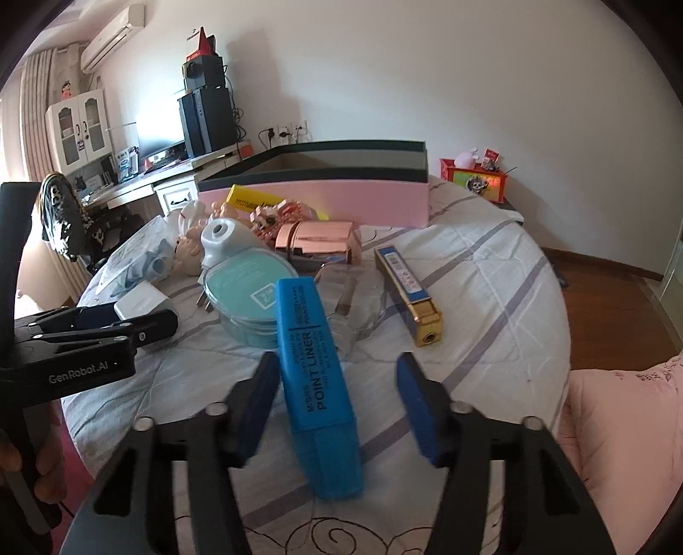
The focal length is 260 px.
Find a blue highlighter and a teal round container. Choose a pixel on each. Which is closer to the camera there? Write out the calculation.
Blue highlighter: at (316, 394), depth ~ 9.7 cm
Teal round container: at (238, 286), depth ~ 15.1 cm
Compare the depths: 9.7 < 15.1
Closer: blue highlighter
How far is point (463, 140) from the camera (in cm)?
113.3
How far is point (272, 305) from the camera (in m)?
0.140
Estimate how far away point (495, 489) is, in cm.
7.2
